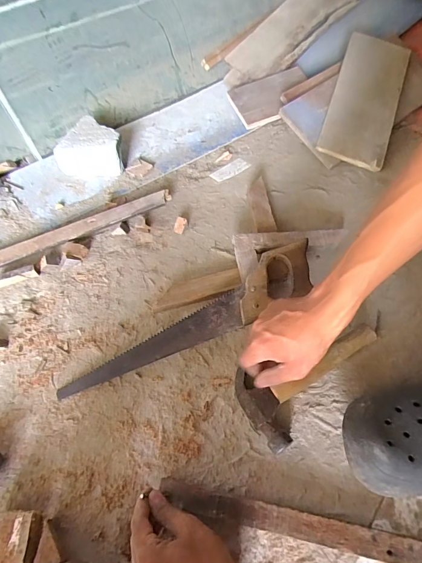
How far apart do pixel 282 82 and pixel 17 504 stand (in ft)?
3.227

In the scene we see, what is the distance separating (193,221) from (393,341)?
1.351 feet

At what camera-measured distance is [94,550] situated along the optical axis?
0.391 m

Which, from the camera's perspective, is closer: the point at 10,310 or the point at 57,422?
the point at 57,422

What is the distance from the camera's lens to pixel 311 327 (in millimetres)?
360

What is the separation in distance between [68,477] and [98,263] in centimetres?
34.4

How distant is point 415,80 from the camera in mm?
817

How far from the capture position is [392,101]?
0.774 m

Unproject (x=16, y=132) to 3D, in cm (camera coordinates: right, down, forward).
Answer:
(-43.6, -33.2, 75.5)

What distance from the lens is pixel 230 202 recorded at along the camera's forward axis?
69.0 centimetres

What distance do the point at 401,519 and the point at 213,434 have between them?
0.235m

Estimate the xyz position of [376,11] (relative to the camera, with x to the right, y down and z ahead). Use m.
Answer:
(0.447, -0.728, 0.912)

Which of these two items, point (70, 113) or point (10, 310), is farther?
point (70, 113)

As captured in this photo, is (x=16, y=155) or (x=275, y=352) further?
(x=16, y=155)

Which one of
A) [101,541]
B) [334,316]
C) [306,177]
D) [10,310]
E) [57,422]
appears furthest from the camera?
[306,177]

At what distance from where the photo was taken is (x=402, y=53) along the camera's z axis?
0.839 meters

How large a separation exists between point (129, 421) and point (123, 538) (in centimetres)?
13.0

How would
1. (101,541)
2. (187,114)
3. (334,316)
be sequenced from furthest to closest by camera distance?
1. (187,114)
2. (101,541)
3. (334,316)

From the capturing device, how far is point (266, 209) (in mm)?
631

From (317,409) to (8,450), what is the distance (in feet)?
1.378

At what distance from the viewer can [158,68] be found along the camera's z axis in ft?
2.759

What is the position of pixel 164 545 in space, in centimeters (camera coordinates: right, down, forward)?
(-4.3, 24.7, 31.6)

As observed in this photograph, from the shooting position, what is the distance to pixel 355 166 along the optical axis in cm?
72.6
